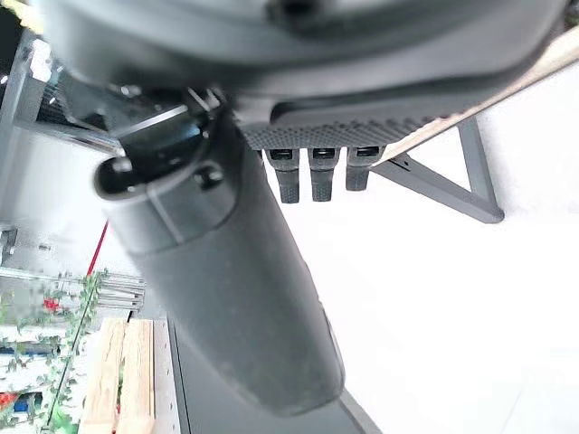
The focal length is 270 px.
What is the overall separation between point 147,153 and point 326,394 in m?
0.081

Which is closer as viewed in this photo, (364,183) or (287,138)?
(287,138)

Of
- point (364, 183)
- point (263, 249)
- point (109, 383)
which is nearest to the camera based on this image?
point (263, 249)

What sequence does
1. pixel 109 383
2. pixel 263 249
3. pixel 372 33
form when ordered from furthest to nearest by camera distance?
pixel 109 383 > pixel 263 249 > pixel 372 33

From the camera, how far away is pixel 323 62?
4.4 cm

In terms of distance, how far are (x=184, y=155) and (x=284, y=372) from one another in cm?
6.0

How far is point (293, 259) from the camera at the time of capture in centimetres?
7.3

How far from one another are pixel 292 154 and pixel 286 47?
0.082 m

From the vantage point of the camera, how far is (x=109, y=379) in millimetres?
676

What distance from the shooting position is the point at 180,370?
0.623 m

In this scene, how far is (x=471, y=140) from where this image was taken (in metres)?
0.540

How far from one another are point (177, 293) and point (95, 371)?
0.854 metres

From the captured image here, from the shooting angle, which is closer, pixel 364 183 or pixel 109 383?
pixel 364 183

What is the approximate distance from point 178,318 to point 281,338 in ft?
0.085

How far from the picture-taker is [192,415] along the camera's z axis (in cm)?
51.6

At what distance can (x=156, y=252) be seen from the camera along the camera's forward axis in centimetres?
5.5

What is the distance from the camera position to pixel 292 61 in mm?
43

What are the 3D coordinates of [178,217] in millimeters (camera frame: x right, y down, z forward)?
(-21, -1, 53)

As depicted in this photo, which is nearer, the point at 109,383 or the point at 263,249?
the point at 263,249

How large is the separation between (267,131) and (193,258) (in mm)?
38

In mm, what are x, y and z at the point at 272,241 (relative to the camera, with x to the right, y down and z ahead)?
(-4, 4, 66)

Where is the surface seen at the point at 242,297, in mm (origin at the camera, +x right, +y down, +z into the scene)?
(-11, 17, 63)

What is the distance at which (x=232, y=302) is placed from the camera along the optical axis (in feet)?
0.206
